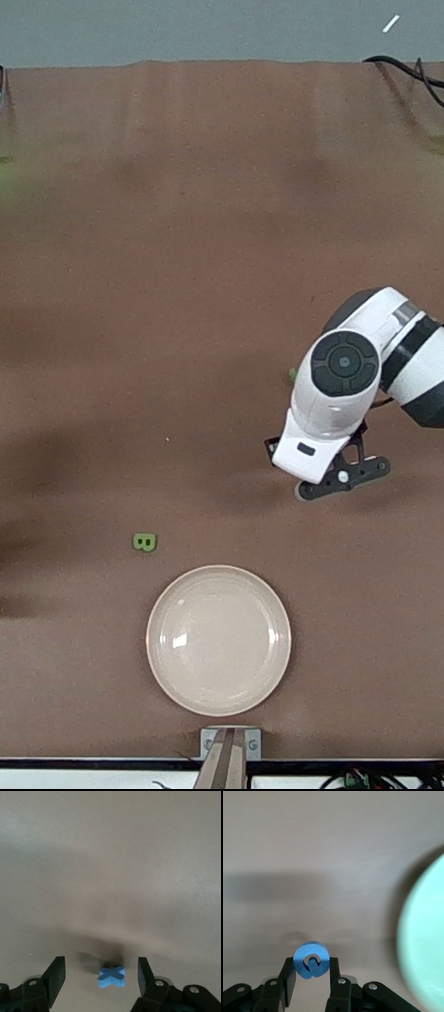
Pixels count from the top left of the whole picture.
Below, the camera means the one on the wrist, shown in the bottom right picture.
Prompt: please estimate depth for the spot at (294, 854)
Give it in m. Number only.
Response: 0.179

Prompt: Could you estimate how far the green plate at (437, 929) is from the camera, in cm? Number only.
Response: 19.3

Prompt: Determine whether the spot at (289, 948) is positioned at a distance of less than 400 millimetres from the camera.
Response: yes

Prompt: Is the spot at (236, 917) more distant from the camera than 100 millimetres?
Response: yes

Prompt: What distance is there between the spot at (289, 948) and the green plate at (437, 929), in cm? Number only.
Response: 15.9

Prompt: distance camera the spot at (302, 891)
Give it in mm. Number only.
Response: 183

